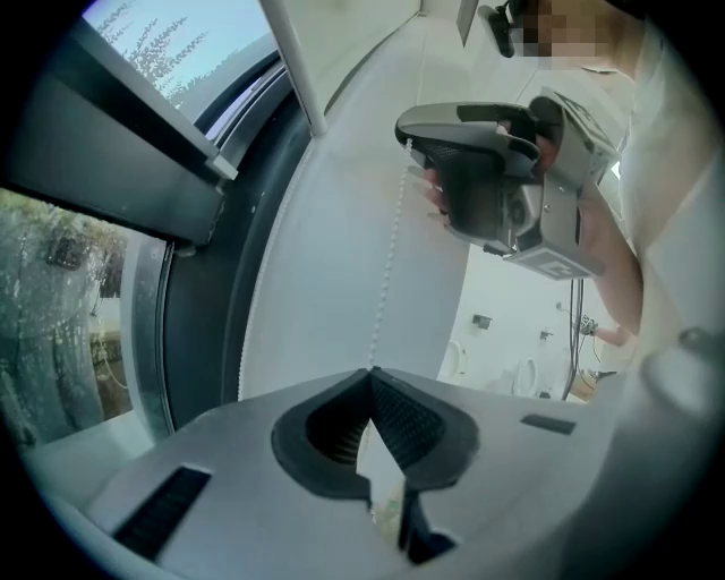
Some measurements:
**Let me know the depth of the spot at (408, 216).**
About 7.1 inches

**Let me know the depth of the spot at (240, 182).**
About 5.9 inches

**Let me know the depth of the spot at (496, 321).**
About 61.6 inches

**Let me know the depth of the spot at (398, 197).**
About 7.1 inches

